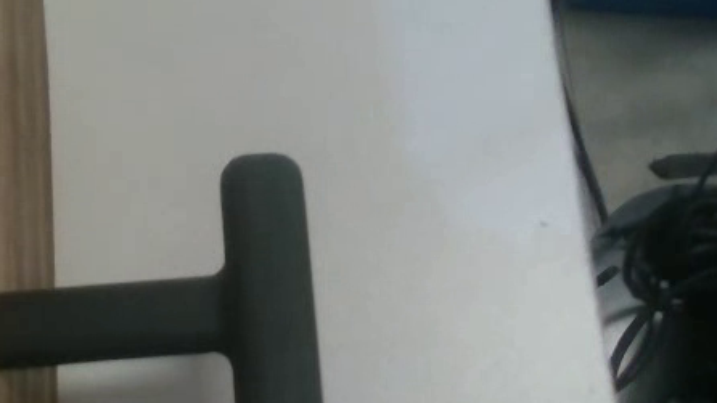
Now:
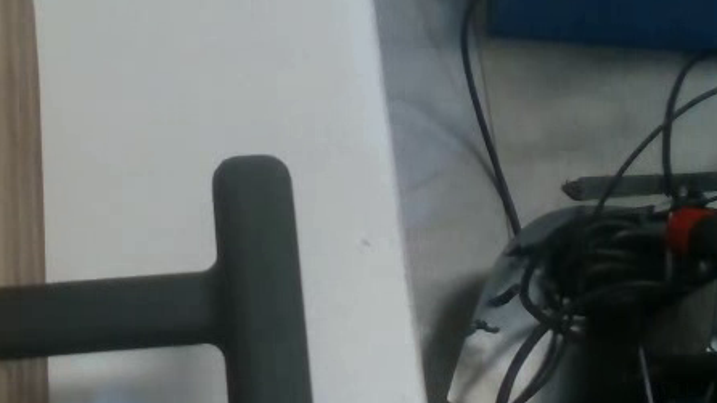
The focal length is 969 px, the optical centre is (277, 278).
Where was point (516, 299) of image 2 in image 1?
[616, 281]
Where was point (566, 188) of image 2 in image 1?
[654, 167]
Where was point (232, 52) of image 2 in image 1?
[389, 28]
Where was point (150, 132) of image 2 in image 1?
[307, 114]
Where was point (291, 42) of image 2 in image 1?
[451, 16]
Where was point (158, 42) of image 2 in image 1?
[311, 19]
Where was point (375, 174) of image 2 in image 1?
[546, 153]
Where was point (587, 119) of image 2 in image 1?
[674, 95]
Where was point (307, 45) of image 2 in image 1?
[468, 19]
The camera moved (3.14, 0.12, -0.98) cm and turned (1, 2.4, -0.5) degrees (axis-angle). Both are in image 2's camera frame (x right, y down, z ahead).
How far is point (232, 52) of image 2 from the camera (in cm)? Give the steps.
In image 1: (389, 28)
Lens distortion: small
Without the rotation = (389, 28) rotated by (-1, -2.4, 0.5) degrees = (350, 48)
Parallax in x = 350 - 232 = 118 px
Pixels from centre = 350 - 277 = 73 px
Depth = (focal length * move right - pixels from centre * move ahead) / parallax = (969 * 3.14 - 73 * (-0.98)) / 118 = (3042.66 - (-71.54)) / 118 = 3114.2 / 118 = 26.4 cm
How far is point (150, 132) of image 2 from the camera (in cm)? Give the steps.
In image 1: (307, 114)
Lens distortion: small
Without the rotation = (307, 114) rotated by (-1, -2.4, 0.5) degrees = (268, 132)
Parallax in x = 268 - 150 = 118 px
Pixels from centre = 268 - 277 = -9 px
Depth = (focal length * move right - pixels from centre * move ahead) / parallax = (969 * 3.14 - (-9) * (-0.98)) / 118 = (3042.66 - 8.82) / 118 = 3033.84 / 118 = 25.7 cm
